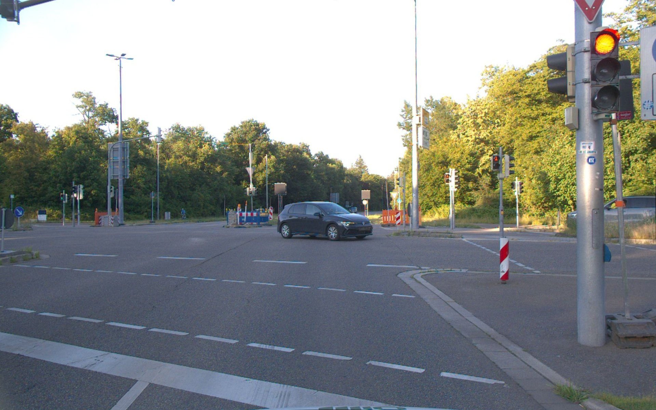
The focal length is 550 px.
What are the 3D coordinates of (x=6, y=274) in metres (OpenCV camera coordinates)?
(-7.17, 1.53, 12.11)

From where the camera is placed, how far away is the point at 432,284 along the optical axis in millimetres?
10305

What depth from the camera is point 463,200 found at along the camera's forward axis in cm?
6171

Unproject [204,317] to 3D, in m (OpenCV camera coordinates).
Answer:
(-1.71, 1.47, 7.30)

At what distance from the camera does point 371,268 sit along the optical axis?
12.5 m

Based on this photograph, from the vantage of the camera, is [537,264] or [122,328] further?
[537,264]

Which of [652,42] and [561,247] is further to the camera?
[561,247]

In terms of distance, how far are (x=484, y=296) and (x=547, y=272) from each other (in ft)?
11.4

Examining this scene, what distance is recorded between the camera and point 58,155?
73.7 metres

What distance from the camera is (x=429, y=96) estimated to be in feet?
256

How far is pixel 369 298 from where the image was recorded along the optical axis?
8.74 meters

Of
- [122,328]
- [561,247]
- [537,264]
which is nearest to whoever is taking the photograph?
[122,328]

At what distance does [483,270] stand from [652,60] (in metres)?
7.21

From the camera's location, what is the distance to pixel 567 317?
281 inches

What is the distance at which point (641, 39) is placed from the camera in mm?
5575

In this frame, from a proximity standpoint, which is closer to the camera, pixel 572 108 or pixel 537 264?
pixel 572 108

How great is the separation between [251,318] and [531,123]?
49.5 m

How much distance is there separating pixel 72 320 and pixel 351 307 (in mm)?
3734

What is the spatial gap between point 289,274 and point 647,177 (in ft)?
116

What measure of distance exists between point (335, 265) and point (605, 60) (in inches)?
329

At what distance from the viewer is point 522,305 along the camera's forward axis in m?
8.11

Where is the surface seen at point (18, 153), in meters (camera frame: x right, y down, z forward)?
(-38.01, -5.50, 66.50)

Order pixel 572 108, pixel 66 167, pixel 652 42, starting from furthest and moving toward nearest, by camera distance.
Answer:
pixel 66 167 > pixel 572 108 > pixel 652 42
